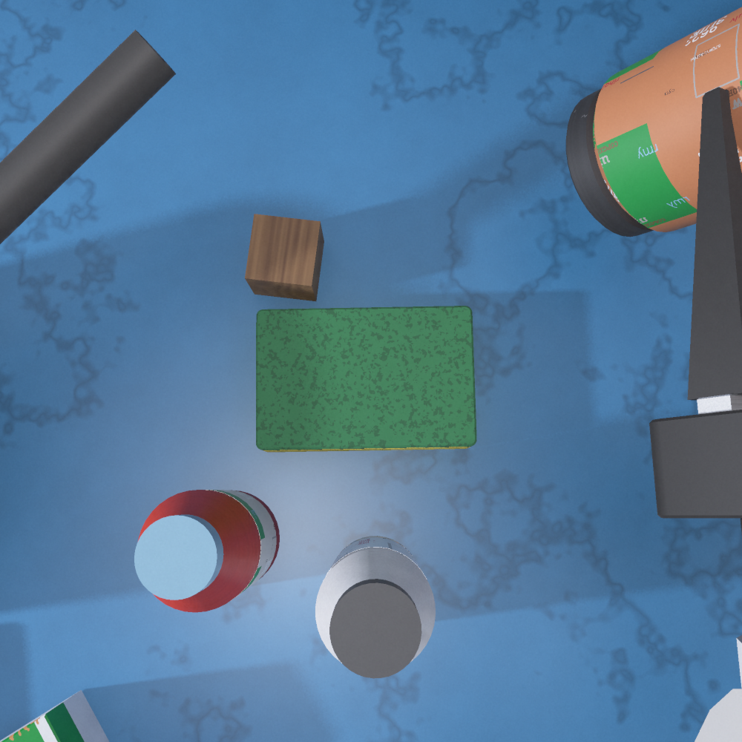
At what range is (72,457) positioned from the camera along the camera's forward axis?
1.383 ft

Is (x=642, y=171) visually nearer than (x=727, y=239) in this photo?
No

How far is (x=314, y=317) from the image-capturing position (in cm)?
40.5

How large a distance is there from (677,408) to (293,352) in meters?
0.198

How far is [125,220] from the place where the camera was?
1.443 feet

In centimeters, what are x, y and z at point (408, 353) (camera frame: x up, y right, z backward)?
(0.8, 1.8, -40.2)

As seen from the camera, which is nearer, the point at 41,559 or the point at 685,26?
the point at 41,559

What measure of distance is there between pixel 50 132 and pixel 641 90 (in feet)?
0.770

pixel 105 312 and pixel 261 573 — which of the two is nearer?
pixel 261 573

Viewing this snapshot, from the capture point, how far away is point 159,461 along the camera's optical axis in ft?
1.382

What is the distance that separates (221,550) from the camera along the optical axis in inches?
12.13

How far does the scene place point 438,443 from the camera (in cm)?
39.6

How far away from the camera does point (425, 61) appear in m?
0.452

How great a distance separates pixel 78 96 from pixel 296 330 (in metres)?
0.143

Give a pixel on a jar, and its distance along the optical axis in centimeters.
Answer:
[654, 131], 32.4 centimeters

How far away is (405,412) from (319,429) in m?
0.042

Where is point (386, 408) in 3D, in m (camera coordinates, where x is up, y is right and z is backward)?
(-0.018, 0.007, -0.399)

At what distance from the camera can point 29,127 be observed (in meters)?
0.448
